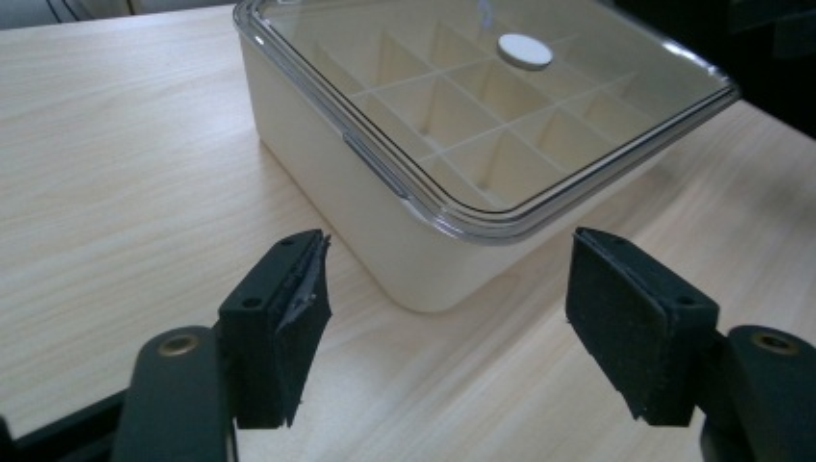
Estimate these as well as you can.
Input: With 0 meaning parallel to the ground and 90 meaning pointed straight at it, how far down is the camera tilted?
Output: About 49 deg.
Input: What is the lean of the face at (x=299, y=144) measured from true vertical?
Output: About 3 deg.
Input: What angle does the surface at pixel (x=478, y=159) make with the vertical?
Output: About 1 deg.
